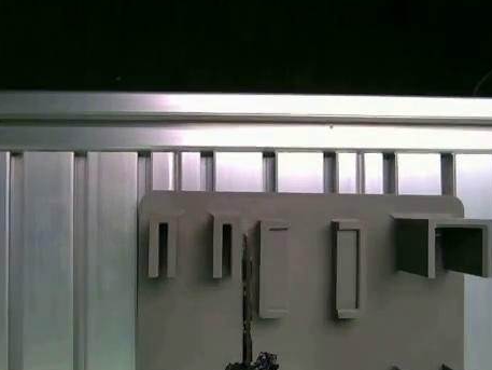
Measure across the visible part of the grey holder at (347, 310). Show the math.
Actual size: about 20.7 cm
Edge pixels: (137, 317), (463, 322)
Apparent size = sqrt((463 - 137)^2 + (322 - 317)^2) = 326 px
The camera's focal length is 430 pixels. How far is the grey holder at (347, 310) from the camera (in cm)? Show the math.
Distance from the camera = focal length * actual size / apparent size = 430 * 20.7 / 326 = 27.3 cm
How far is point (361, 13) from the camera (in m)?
1.101
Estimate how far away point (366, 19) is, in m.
1.101
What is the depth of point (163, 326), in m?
0.261
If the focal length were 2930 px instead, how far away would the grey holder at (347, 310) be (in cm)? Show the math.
Distance from the camera = focal length * actual size / apparent size = 2930 * 20.7 / 326 = 186.0 cm
